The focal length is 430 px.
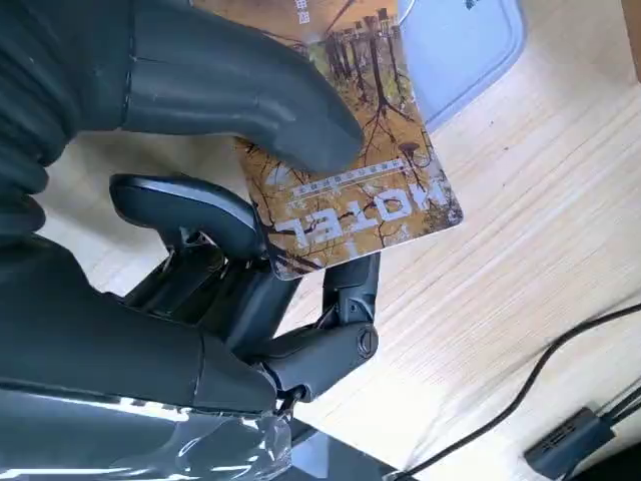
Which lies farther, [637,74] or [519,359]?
[519,359]

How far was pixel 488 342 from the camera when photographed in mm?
270

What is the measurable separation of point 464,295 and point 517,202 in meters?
0.059

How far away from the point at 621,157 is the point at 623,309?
12.7 centimetres

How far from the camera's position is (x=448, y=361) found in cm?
27.0

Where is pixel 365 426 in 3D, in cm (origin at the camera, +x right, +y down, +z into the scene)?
(3.0, 12.4, 28.6)

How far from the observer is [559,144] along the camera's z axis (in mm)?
200

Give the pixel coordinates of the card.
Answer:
(359,170)

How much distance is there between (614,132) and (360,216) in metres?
0.162

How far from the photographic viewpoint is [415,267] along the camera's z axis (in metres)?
0.217

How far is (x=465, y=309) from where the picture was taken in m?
0.246

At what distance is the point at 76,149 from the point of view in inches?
6.06

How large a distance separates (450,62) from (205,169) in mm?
102

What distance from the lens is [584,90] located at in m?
0.187

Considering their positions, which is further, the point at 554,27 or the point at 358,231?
the point at 554,27

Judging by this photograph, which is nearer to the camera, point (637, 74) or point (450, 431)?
point (637, 74)

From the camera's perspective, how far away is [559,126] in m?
0.194

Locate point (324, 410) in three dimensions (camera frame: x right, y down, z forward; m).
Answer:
(0.002, 0.104, 0.264)
